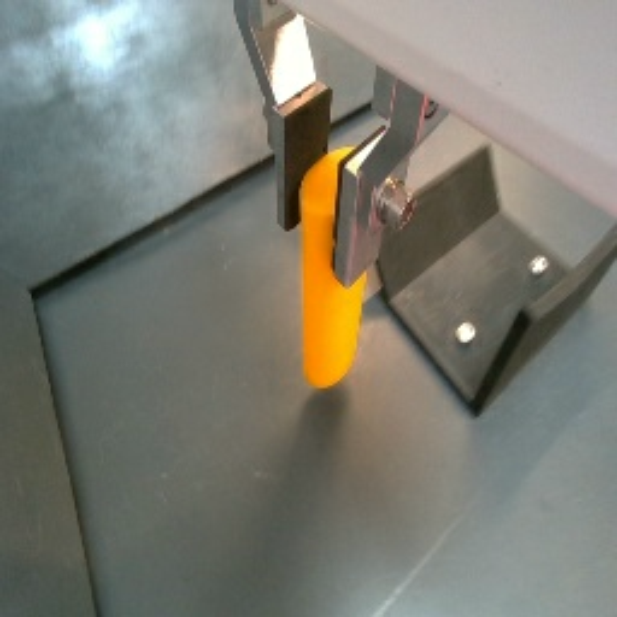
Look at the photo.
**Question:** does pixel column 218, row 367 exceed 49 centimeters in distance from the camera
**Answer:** No.

